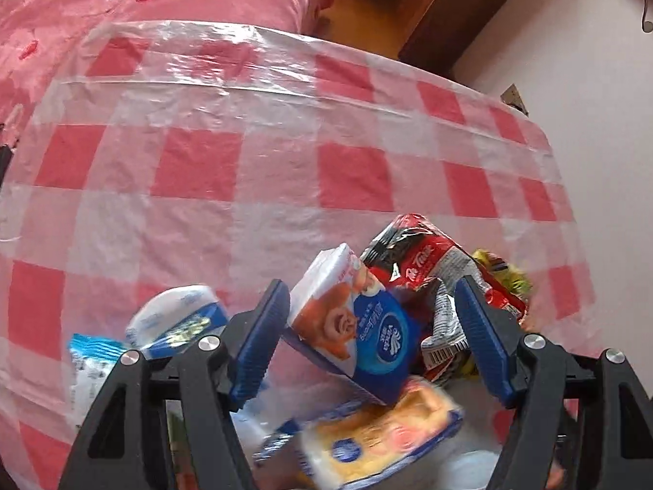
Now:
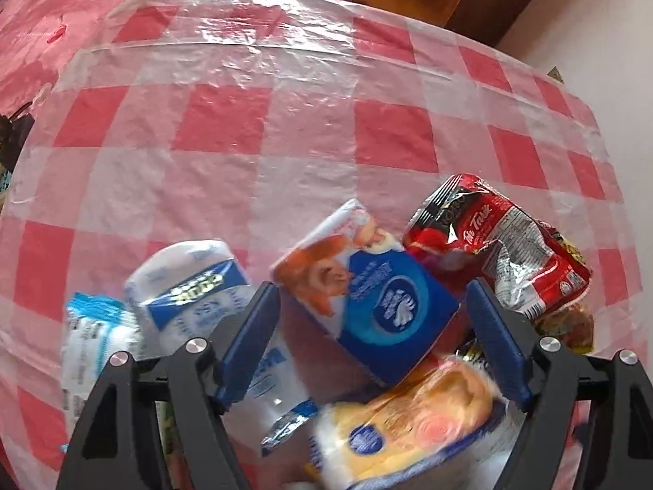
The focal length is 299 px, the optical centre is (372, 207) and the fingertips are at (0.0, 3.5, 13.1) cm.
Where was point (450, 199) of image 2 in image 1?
[395, 240]
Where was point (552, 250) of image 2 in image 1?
[489, 285]
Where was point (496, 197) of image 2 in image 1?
[437, 238]
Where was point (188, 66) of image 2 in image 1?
[161, 107]
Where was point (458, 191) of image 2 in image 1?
[402, 232]
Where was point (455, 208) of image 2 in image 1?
[399, 249]
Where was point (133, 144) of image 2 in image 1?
[114, 188]
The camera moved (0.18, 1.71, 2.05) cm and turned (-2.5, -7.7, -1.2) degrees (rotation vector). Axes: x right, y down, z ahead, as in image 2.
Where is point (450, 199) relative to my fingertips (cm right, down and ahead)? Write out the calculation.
Match in image 1: (395, 240)
Lens distortion: small
Corrected for the turn = (395, 240) rotated by (2.5, 7.7, 1.2) degrees = (435, 228)
Parallax in y = 228 - 199 = 29 px
Pixels from centre = 228 - 207 = 21 px
Depth = (focal length · move down - pixels from centre · move ahead) / parallax = (299 · 1.71 - 21 · 2.05) / 29 = (511.29 - 43.05) / 29 = 468.24 / 29 = 16.1 cm
Right of the camera = (x - centre x) · depth / focal length = (450 - 372) · 16.1 / 299 = 4.2 cm
Down from the camera = (y - centre y) · depth / focal length = (199 - 207) · 16.1 / 299 = -0.4 cm
Offset = (right, down, depth) - fingertips = (4.2, -0.4, 16.1) - (0.0, 3.5, 13.1) = (4.2, -3.9, 3.0) cm
Between the fingers? no
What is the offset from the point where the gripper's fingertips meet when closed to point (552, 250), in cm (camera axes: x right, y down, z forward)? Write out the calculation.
Match in image 1: (489, 285)
Lens distortion: too large to triangulate
Depth by eye ≈ 14.0 cm
Right of the camera ≈ 9.8 cm
Down from the camera ≈ 2.3 cm
Offset = (right, down, depth) - fingertips = (9.8, 2.3, 14.0) - (0.0, 3.5, 13.1) = (9.8, -1.2, 0.9) cm
Between the fingers? no
